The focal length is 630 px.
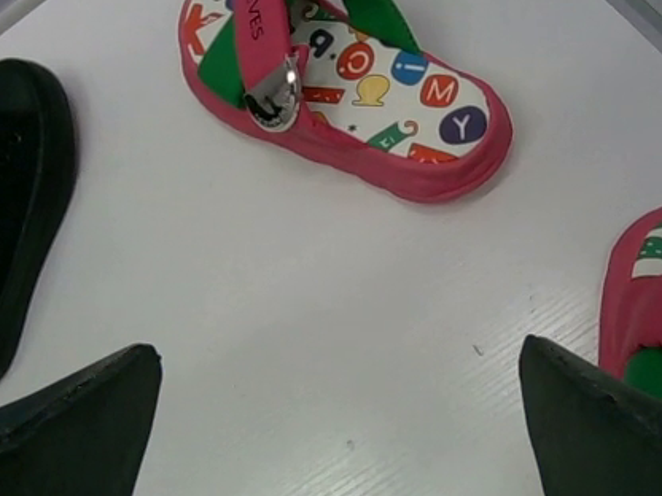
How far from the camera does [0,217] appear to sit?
1.446ft

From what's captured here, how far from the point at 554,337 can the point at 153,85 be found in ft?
1.132

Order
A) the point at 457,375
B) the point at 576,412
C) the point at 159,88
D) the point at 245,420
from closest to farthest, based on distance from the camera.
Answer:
the point at 576,412, the point at 457,375, the point at 245,420, the point at 159,88

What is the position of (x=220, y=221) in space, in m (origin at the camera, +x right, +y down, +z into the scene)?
(-0.075, -0.017, 0.433)

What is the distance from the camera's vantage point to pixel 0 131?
45.8cm

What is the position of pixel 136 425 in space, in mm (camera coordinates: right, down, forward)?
(-41, 38, 134)

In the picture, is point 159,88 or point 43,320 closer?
point 43,320

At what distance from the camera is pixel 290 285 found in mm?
402

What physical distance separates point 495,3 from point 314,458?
31.5cm

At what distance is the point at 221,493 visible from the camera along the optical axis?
373 millimetres

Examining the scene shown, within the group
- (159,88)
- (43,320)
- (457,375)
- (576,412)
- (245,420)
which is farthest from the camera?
(159,88)

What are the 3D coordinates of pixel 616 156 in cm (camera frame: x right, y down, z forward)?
(16.8, -5.4, 36.3)

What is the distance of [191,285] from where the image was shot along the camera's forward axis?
42.4 centimetres

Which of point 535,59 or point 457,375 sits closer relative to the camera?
point 457,375

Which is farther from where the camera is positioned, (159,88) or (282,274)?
(159,88)

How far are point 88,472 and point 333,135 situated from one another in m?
0.288

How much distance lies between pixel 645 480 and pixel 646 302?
0.699 feet

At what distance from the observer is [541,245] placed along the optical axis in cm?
36.0

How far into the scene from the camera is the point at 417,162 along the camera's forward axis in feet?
1.181

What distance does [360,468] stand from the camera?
13.88 inches

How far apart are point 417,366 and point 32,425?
0.936 feet

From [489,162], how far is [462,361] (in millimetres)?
115

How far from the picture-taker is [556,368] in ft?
0.391
